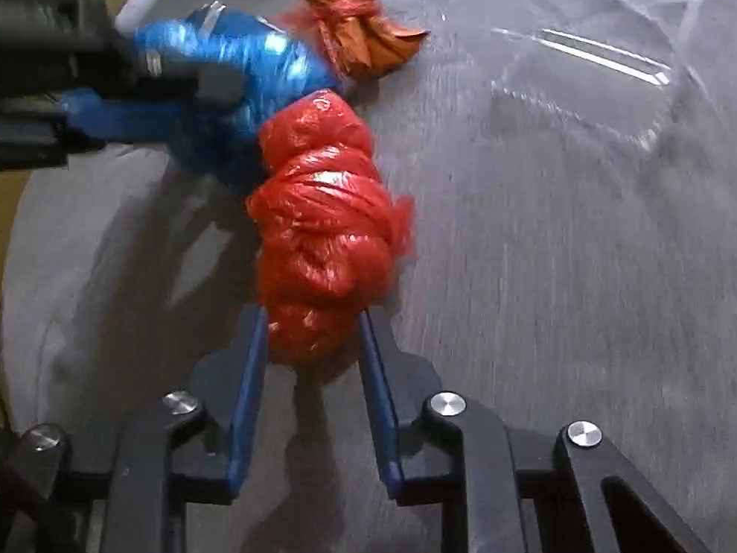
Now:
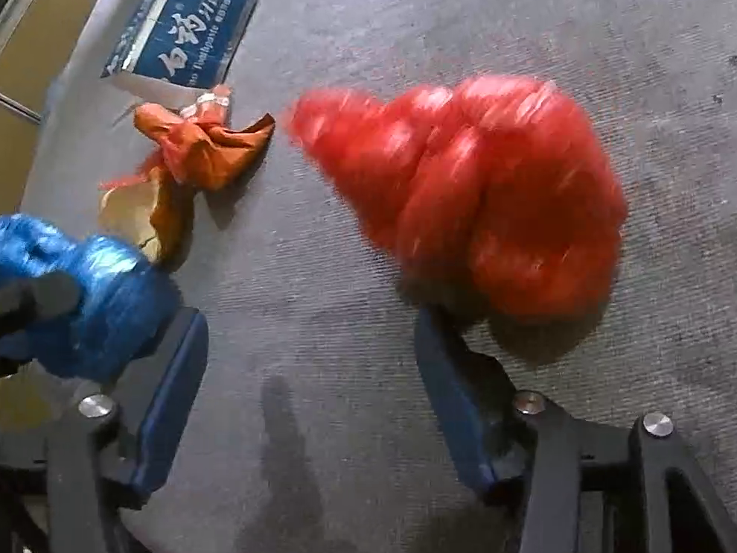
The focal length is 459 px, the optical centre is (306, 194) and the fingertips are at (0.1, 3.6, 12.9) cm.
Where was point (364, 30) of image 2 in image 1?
[396, 163]
